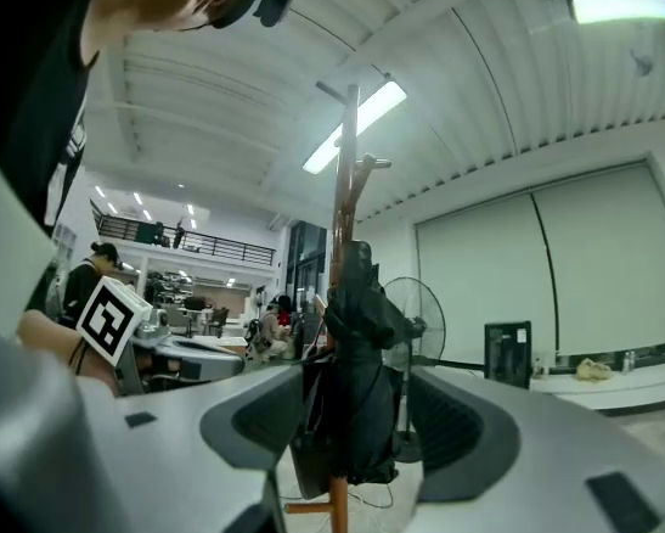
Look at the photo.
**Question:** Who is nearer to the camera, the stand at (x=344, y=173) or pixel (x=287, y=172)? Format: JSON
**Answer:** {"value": "stand at (x=344, y=173)"}

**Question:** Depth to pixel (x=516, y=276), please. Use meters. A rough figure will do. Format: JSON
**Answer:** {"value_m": 1.50}

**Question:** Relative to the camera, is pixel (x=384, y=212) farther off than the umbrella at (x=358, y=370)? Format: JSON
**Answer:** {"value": true}

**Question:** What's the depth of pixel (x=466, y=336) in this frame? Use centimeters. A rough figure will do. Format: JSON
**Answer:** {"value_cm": 189}

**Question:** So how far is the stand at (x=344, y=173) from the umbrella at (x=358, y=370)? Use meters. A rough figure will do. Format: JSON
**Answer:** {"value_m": 0.29}

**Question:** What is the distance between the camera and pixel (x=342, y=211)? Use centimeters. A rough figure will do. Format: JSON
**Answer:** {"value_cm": 27}

